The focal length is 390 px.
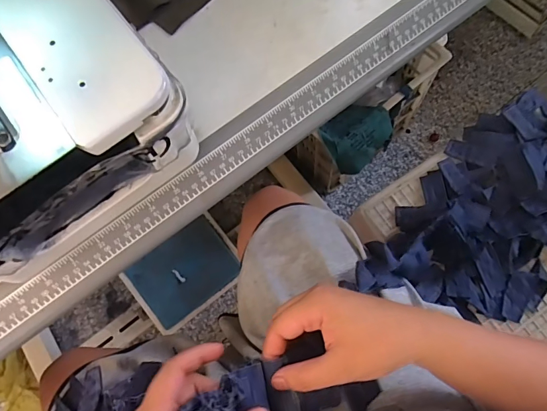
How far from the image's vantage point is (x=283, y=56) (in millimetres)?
364

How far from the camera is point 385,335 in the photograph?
0.27m

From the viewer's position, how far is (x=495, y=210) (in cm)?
66.2

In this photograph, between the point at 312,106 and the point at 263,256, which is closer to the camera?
the point at 312,106

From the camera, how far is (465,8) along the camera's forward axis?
0.40m

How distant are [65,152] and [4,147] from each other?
0.04m

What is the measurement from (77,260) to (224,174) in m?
0.14

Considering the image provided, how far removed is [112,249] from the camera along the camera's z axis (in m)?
0.34

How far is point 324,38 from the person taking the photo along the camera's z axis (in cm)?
36.6

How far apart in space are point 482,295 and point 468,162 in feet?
0.76

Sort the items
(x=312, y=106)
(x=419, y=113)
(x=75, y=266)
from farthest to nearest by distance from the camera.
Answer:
(x=419, y=113) > (x=312, y=106) > (x=75, y=266)

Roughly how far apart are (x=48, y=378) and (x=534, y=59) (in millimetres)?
1388

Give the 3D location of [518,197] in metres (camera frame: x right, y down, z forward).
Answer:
(0.411, -0.014, 0.657)

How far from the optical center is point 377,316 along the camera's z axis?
275 millimetres

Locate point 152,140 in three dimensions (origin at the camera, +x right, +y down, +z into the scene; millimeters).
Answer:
(-78, -42, 254)

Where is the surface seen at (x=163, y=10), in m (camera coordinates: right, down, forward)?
(-0.107, -0.190, 0.385)

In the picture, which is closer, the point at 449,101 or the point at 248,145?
the point at 248,145

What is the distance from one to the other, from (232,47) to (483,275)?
0.52 m

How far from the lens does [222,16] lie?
384 millimetres

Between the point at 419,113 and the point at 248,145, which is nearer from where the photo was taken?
the point at 248,145

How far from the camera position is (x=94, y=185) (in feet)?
0.88

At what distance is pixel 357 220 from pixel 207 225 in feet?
1.44

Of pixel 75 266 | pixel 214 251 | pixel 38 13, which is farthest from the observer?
pixel 214 251
